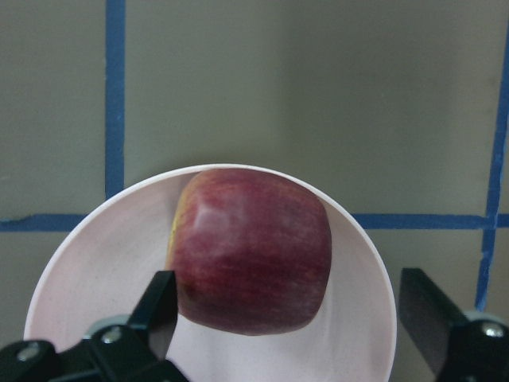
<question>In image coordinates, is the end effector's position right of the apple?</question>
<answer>Yes</answer>
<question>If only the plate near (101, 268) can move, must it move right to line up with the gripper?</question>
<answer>Yes</answer>
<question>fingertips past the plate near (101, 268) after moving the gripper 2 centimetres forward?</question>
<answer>No</answer>
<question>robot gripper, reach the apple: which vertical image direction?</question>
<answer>up</answer>
